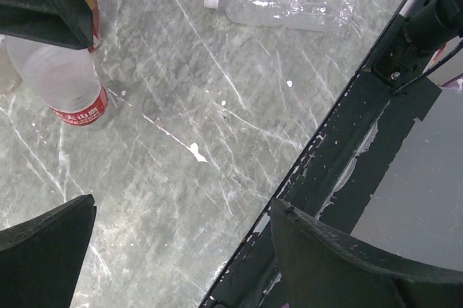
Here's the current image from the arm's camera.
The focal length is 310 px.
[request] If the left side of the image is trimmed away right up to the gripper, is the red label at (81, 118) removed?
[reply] Yes.
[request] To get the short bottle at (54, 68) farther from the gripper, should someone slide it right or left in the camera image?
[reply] Left.
